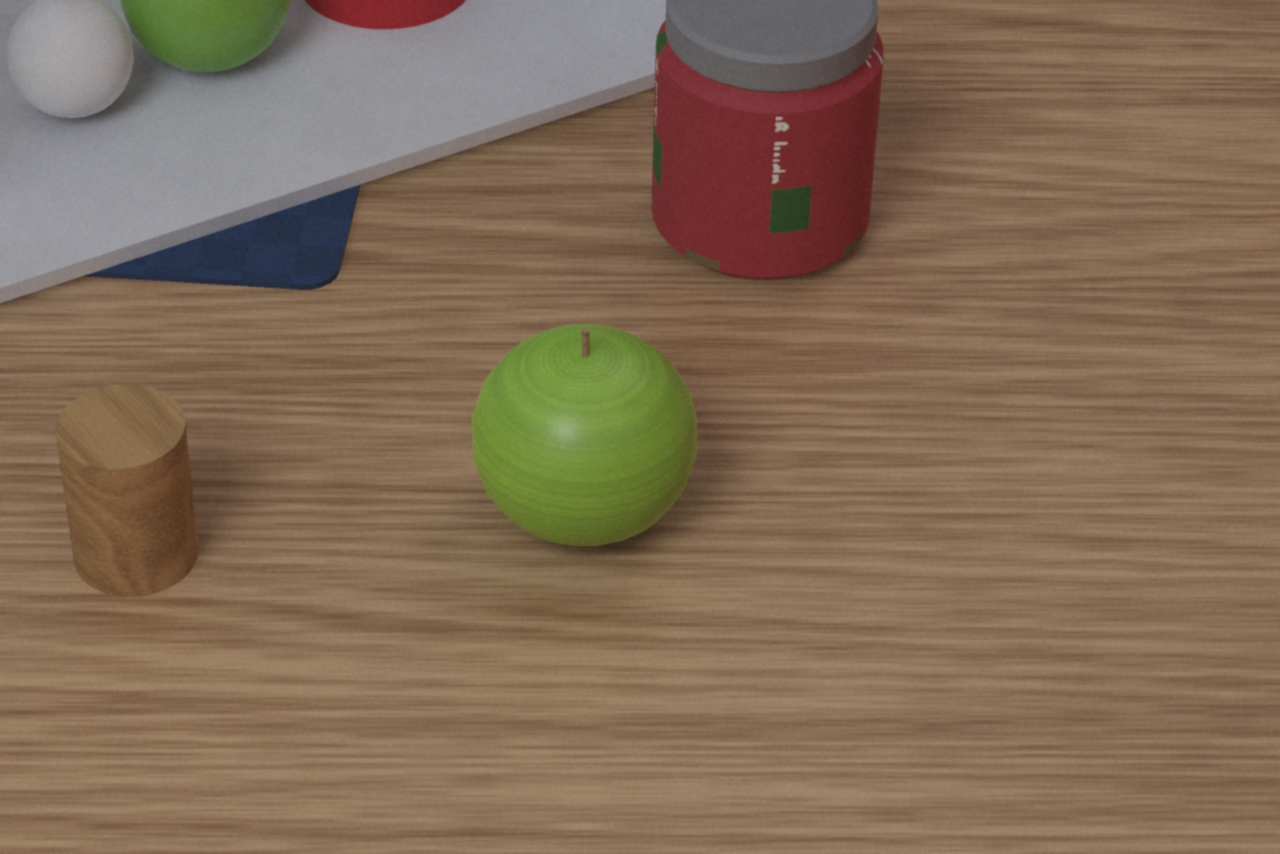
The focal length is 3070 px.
Operator: Compute the depth of the jar near (765, 132) in camera coordinates.
[a] 104 cm
[b] 154 cm
Robot: a
Operator: Measure how far the jar near (765, 132) and the cylinder near (128, 489) are from each other.
[a] 17 cm
[b] 25 cm
Robot: b
Operator: Give the 3D distance separating the ball near (70, 56) and point (197, 842).
[a] 16 cm
[b] 34 cm
Robot: b
